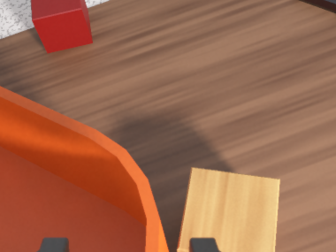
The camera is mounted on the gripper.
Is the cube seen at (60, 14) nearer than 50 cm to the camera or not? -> Yes.
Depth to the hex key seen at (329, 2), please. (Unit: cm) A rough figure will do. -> 27
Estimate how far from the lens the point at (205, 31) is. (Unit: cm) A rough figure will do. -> 27
